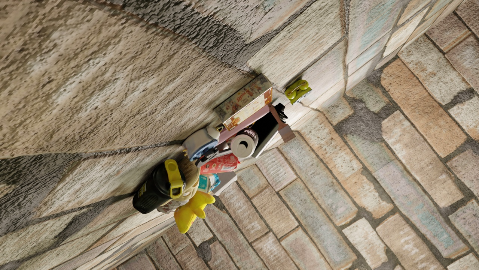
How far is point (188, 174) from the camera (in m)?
0.999
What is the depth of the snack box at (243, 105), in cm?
85.3
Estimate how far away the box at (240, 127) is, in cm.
103.9
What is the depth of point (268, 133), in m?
1.152
